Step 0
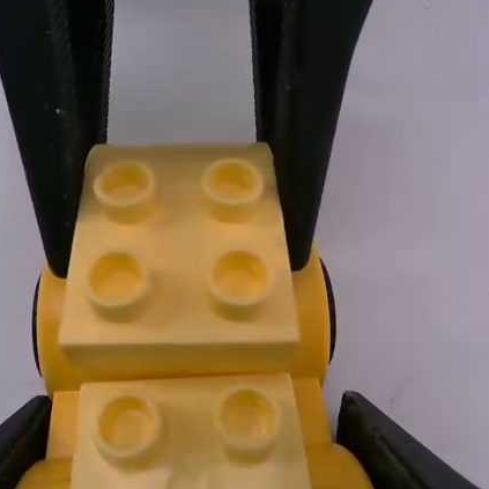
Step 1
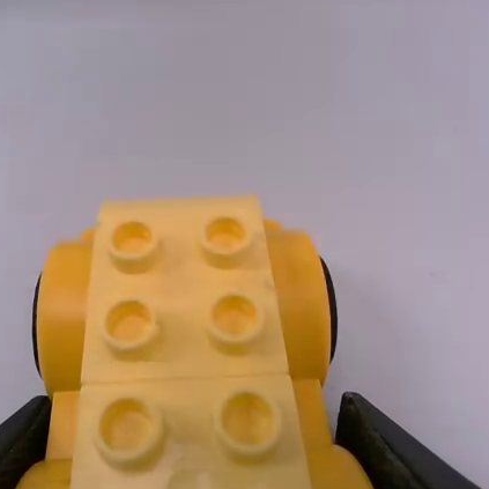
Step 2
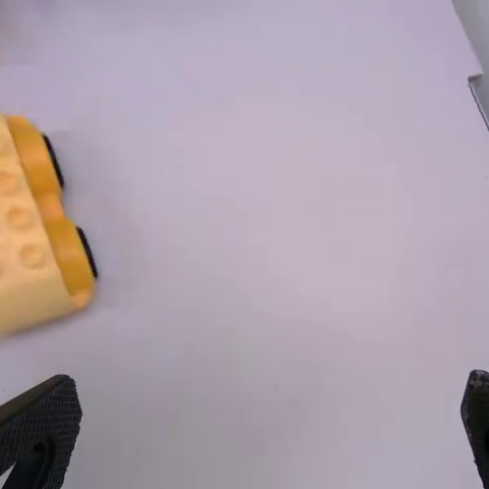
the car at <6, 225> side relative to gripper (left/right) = left
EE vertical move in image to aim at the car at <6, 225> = up
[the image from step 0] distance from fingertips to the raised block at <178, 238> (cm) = 4.5
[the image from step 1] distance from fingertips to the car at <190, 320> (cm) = 3.3
